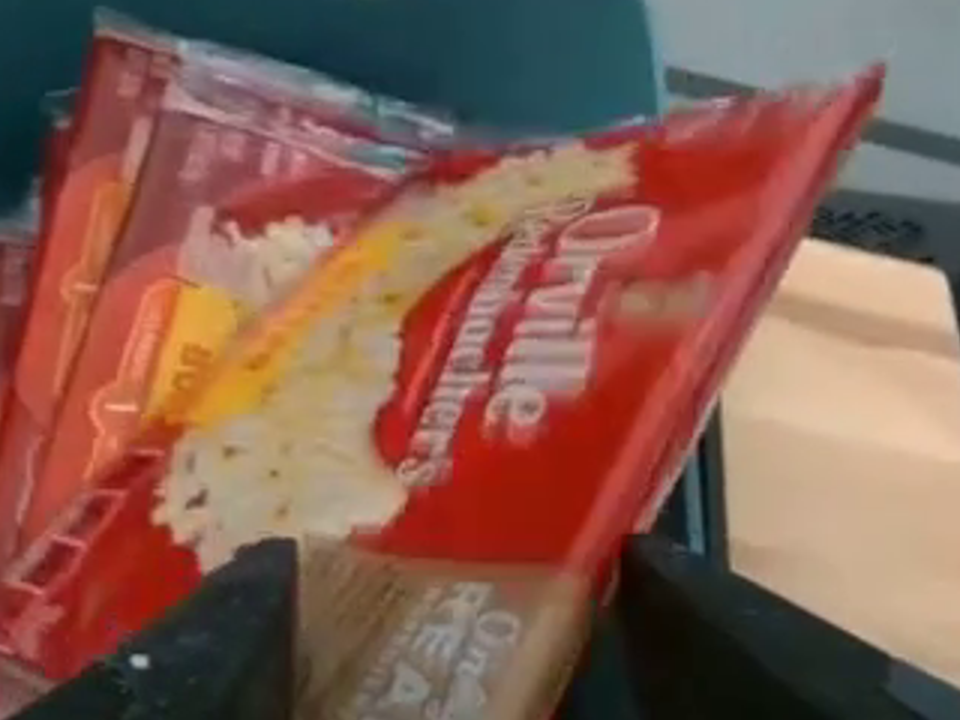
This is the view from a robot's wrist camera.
Determine the axial distance between the fingertips and the topmost bag at x=508, y=376.
A) 2.5 cm B) 3.9 cm C) 6.0 cm

A) 2.5 cm

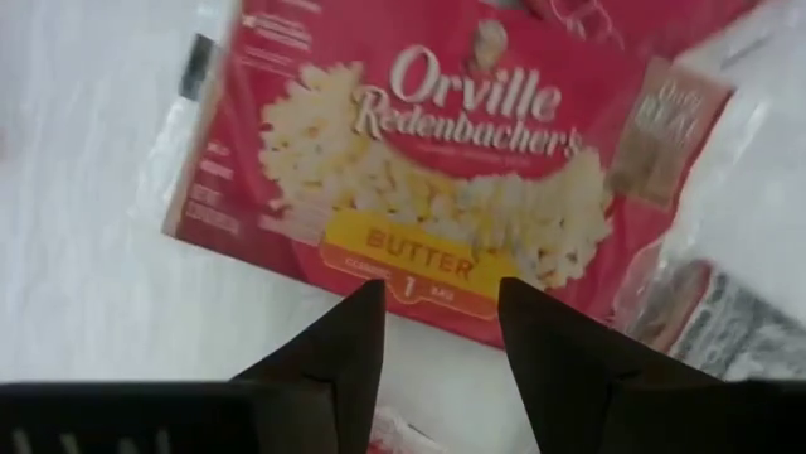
Determine the axial distance between the fingertips and the red packet at x=427, y=177.
A) 5.4 cm B) 2.7 cm

B) 2.7 cm

